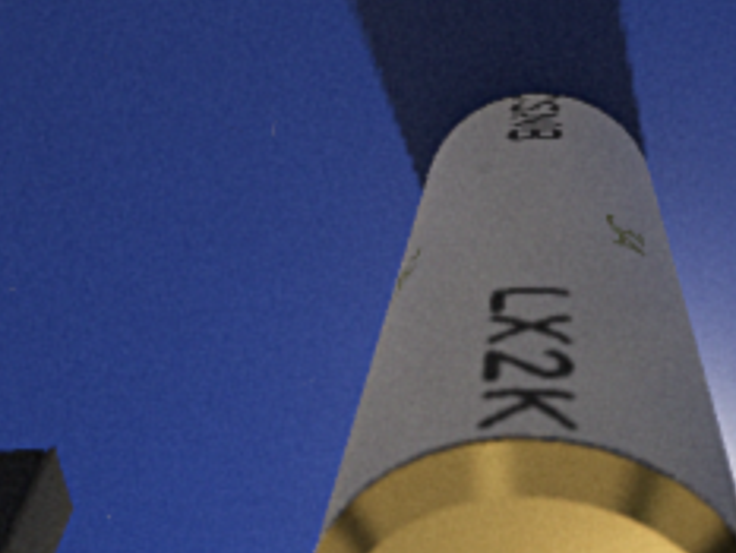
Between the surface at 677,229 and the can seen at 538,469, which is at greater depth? The surface at 677,229
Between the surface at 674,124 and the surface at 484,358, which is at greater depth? The surface at 674,124
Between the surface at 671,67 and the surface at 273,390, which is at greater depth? The surface at 273,390
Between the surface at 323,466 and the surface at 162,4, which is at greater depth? The surface at 323,466
